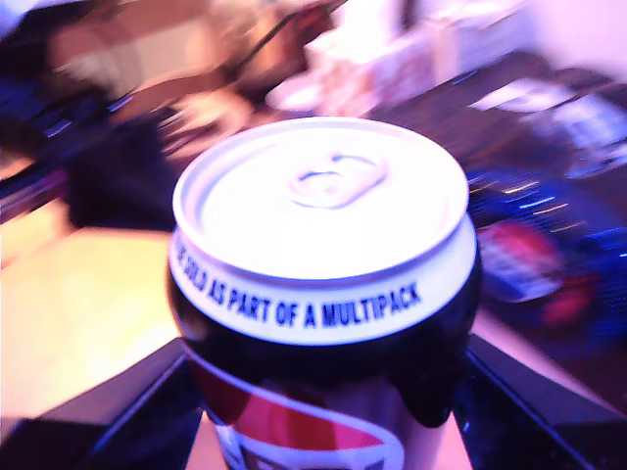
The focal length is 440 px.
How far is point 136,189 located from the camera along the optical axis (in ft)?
0.772

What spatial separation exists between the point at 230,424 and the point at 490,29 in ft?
1.718

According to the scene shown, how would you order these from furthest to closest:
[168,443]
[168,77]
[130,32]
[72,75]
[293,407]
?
1. [168,77]
2. [130,32]
3. [72,75]
4. [168,443]
5. [293,407]

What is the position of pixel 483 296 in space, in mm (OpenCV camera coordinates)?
(126, 45, 344)

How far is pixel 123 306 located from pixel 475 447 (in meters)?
0.387

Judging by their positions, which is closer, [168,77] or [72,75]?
[72,75]

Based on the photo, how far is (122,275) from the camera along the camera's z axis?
45.6 centimetres

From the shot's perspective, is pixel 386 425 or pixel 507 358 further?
pixel 507 358

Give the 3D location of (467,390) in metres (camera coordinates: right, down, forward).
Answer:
(0.035, 0.036, 0.105)

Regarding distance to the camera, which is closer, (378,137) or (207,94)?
(378,137)

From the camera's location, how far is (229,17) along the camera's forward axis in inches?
29.25

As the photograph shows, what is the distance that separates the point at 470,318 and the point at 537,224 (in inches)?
9.00

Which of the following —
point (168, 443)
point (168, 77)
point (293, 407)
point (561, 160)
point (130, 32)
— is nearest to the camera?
point (293, 407)

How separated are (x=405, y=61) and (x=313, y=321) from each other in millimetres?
514

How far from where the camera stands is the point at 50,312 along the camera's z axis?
426 mm

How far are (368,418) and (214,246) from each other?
0.040 m

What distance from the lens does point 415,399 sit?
7.9 centimetres

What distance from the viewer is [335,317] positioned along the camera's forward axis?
6.7cm

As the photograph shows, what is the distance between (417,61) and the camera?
20.95 inches

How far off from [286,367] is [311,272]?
0.052 feet

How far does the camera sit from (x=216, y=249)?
7.1 centimetres

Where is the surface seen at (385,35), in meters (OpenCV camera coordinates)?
(0.077, -0.238, 0.525)

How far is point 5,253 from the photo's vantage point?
50.7 cm
